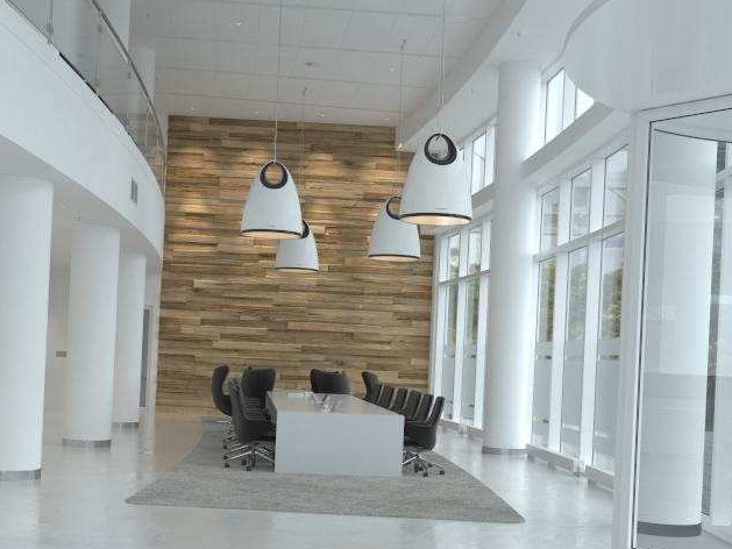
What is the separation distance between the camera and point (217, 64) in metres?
19.3

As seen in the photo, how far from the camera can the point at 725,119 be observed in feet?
21.8

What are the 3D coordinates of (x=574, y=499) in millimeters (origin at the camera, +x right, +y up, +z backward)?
(2209, -2389, -10891)

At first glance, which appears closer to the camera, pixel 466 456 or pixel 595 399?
pixel 595 399

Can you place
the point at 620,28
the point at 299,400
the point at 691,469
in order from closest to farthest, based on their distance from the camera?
the point at 620,28
the point at 691,469
the point at 299,400

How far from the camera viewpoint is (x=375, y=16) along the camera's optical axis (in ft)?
53.7

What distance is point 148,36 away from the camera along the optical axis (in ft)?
58.2

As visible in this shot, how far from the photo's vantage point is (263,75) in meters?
19.8

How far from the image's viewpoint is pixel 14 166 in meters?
9.98

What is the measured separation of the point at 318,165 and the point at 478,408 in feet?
23.1

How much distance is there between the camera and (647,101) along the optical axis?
6.85 metres

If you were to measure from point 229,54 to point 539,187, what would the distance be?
6.05m

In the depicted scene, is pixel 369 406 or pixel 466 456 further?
pixel 466 456

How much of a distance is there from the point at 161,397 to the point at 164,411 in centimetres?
32

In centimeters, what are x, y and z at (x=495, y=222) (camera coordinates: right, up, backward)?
(203, 80, -1647)

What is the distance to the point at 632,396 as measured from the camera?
6.89 meters

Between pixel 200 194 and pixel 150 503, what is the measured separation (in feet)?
48.9

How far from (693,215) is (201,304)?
1746 cm

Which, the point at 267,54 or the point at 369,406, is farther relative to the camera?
the point at 267,54

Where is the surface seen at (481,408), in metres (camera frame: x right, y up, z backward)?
(2.24, -2.62, -20.05)

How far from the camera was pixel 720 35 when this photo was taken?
5.49 meters

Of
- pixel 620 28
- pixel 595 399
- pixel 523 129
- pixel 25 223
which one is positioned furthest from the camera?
pixel 523 129

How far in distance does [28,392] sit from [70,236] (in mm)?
6107
